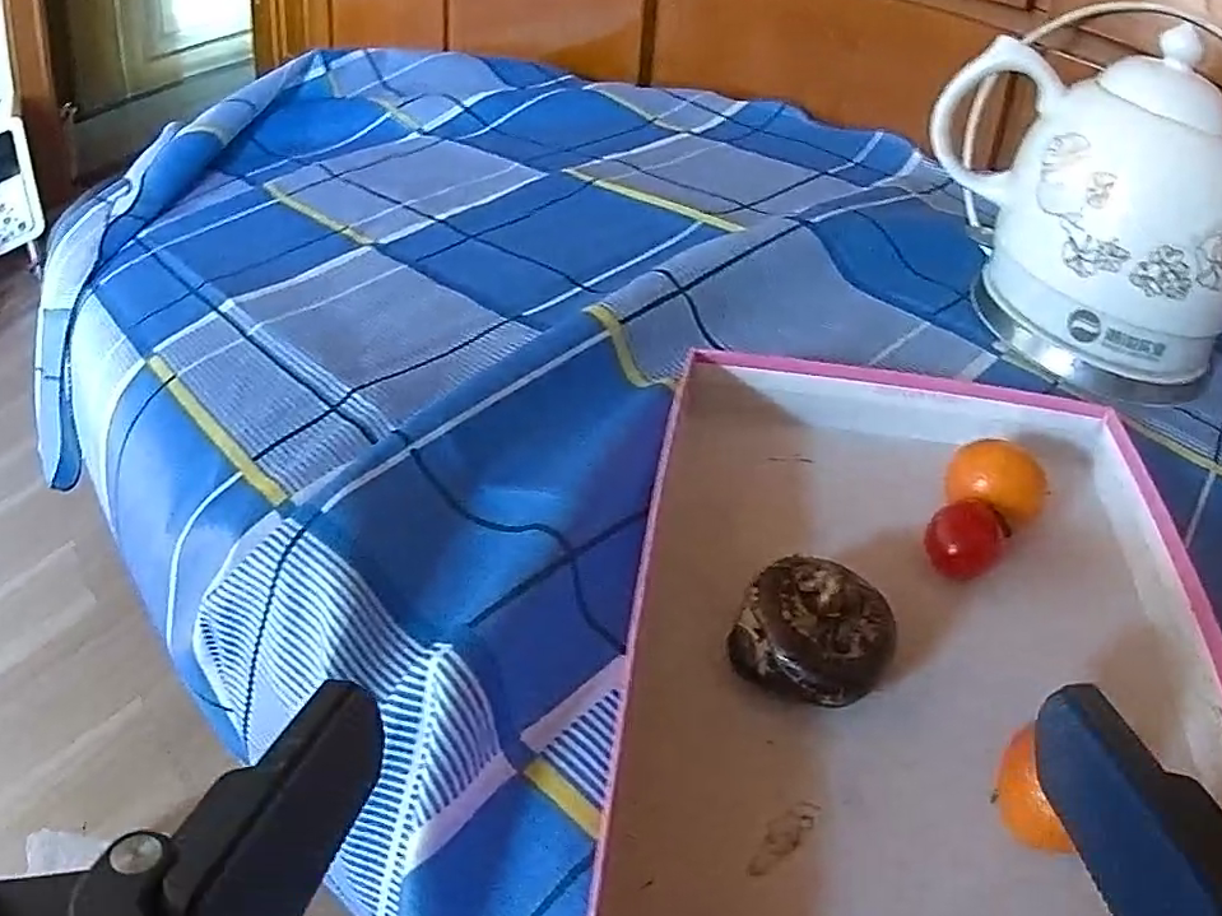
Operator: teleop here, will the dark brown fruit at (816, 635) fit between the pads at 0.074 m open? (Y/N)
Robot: Y
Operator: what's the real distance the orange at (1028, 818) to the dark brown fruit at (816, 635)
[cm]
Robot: Close to 7.8 cm.
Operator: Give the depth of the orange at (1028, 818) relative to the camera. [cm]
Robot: About 17.2 cm from the camera.
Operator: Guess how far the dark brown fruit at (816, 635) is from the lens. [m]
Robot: Roughly 0.213 m.
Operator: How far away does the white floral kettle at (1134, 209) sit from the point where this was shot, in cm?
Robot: That's 32.6 cm.
